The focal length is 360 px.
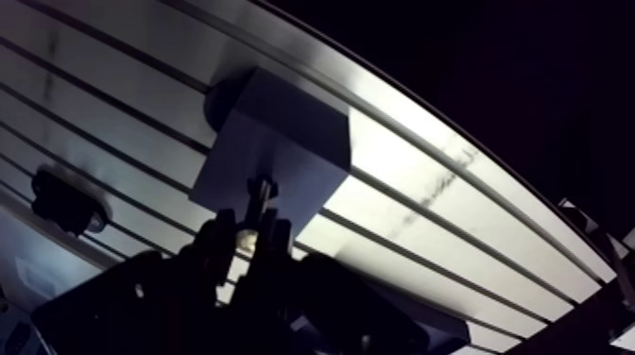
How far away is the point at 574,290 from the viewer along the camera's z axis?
1.206 feet

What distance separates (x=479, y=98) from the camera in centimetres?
100.1

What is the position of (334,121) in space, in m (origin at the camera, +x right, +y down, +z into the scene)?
(0.014, -0.044, 0.237)

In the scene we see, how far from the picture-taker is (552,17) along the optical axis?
0.823 metres

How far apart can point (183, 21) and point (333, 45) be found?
0.105 metres

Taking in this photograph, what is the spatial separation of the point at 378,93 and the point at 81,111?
0.249 m

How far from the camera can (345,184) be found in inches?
11.56

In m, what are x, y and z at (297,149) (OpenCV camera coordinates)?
(-0.009, -0.020, 0.194)

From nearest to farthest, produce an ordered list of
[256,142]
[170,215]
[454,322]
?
1. [256,142]
2. [170,215]
3. [454,322]

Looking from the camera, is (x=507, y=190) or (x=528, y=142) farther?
(x=528, y=142)

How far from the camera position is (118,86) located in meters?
0.250

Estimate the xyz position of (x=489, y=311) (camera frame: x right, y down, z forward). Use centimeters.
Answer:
(22.0, 15.5, 39.7)

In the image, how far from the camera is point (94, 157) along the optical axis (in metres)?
0.296

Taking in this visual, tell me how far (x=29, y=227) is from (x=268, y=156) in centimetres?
37.7

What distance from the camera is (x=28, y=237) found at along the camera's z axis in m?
0.369

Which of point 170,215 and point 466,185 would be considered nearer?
point 466,185

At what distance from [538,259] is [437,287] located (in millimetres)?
120

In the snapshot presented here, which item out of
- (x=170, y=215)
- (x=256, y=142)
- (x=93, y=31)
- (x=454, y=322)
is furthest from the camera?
(x=454, y=322)

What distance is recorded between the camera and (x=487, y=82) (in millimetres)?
971

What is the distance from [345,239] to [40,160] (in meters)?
0.330

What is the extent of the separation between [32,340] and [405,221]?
719 millimetres

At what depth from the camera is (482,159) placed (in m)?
0.267
